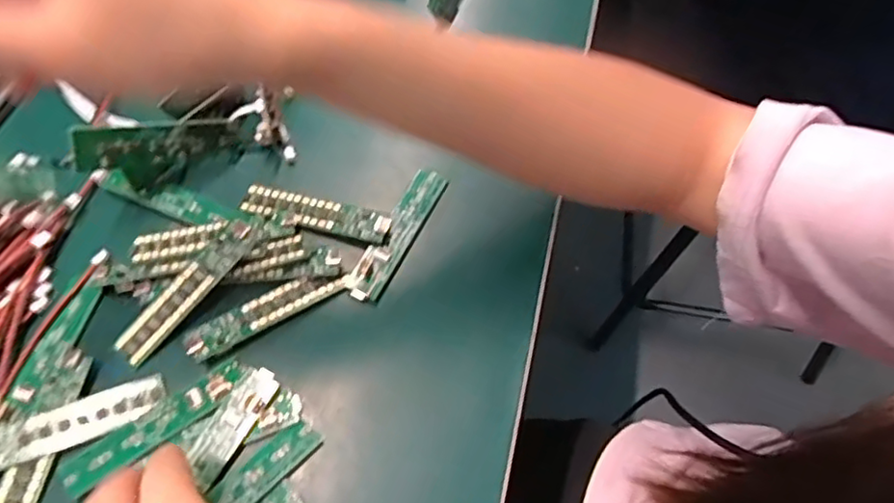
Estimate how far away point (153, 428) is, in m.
0.278
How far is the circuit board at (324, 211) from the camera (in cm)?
33.6
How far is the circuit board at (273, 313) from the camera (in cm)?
30.8
